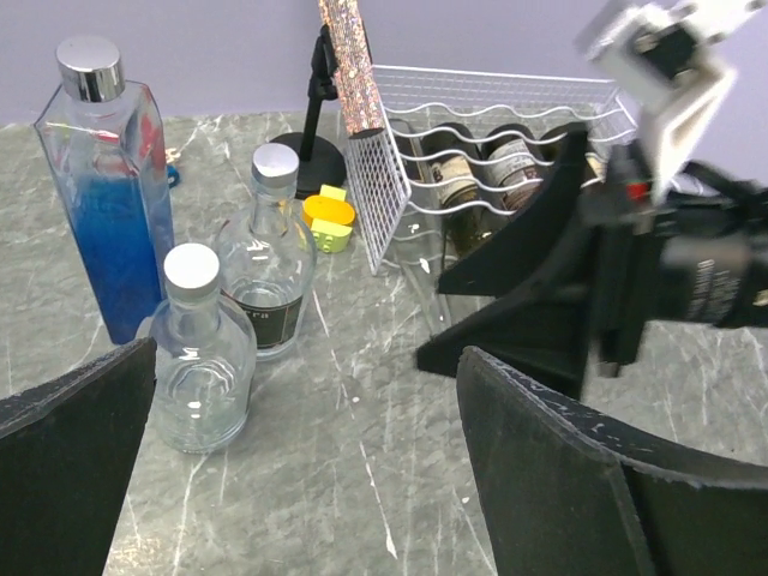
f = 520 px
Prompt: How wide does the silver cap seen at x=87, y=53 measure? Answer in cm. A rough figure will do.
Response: 3 cm

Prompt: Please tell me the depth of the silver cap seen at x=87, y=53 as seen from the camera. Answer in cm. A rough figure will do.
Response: 29 cm

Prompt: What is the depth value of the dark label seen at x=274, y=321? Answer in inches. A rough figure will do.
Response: 18 in

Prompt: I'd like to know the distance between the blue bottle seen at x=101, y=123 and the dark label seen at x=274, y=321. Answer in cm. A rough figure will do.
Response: 23 cm

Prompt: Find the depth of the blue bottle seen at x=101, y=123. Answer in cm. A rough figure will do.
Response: 30 cm

